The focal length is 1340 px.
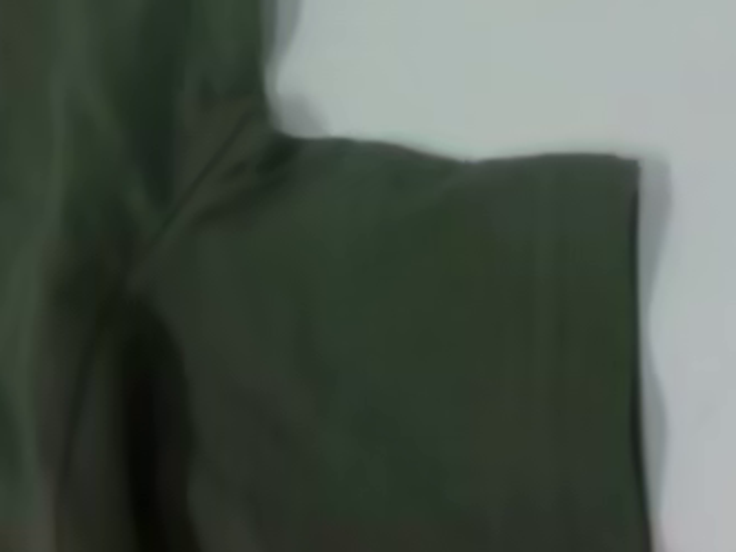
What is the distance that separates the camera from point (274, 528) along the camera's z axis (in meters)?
0.273

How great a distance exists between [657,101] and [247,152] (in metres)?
0.092

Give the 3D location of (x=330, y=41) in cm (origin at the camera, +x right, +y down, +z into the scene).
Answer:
(-0.9, -5.5, 31.4)

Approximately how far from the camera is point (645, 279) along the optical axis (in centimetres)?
26.6

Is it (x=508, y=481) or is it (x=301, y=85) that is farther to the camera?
(x=301, y=85)

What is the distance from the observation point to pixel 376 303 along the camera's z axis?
0.929 feet

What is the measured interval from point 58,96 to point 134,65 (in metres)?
0.021

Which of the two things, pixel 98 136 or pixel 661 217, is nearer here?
pixel 661 217

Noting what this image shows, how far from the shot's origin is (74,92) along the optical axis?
0.333 metres

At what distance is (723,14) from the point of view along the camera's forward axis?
282mm

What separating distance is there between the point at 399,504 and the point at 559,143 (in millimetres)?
82

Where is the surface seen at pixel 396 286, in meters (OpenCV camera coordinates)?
(0.006, 0.002, 0.283)

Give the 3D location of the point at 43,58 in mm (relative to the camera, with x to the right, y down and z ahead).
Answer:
(-83, -56, 341)

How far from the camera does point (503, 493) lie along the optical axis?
260 millimetres

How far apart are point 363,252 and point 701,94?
7.7 centimetres

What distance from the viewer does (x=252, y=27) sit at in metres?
0.323

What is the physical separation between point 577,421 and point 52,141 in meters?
0.148

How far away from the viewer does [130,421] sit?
292 millimetres

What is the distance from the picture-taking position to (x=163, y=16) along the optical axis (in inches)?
13.07

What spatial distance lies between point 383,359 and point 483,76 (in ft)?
0.221
